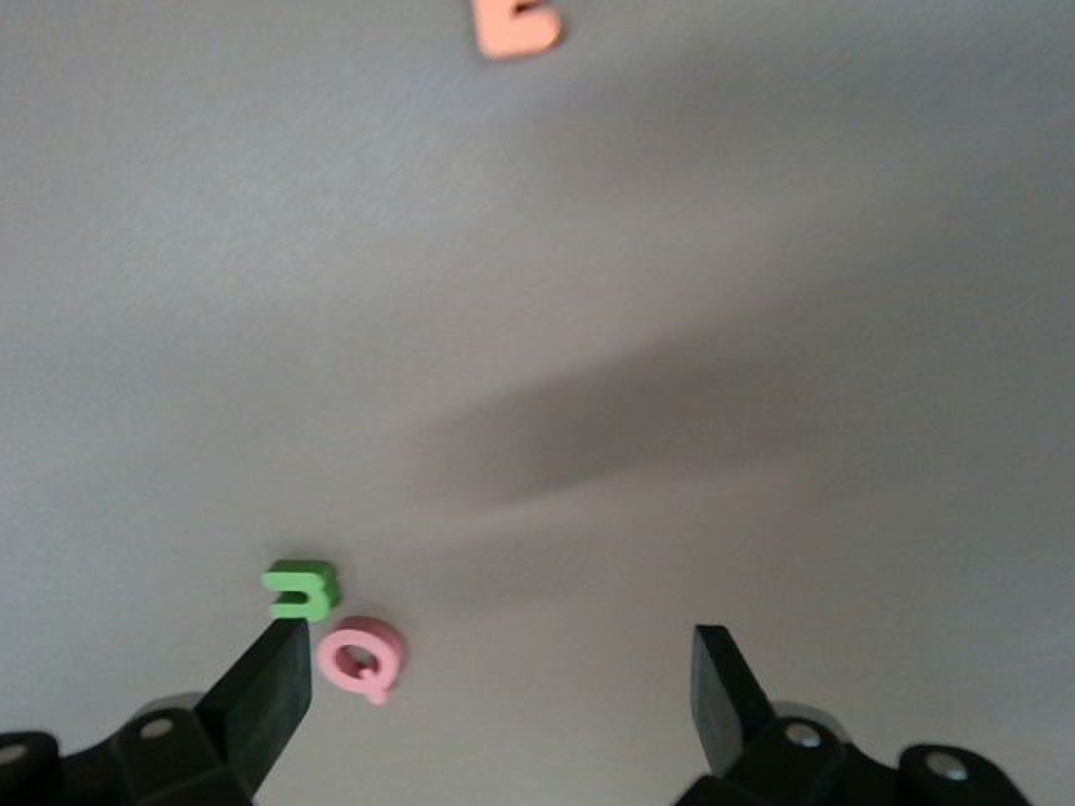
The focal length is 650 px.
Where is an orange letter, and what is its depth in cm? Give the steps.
Pixel: (513, 29)
Edges: (476, 29), (560, 29)
Size in pixels = 560 - 476 = 84 px
Actual size ≈ 2.2 cm
Depth = focal length · actual size / size in pixels = 650 · 2.2 / 84 = 17.0 cm
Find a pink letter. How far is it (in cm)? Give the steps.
Pixel: (372, 679)
Edges: (327, 637), (397, 672)
Size in pixels = √((397 - 327)² + (672 - 637)²) = 78 px
Actual size ≈ 3.2 cm
Depth = focal length · actual size / size in pixels = 650 · 3.2 / 78 = 26.7 cm
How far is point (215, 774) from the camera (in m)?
0.087
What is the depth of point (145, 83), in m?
0.188
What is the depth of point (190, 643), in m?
0.273
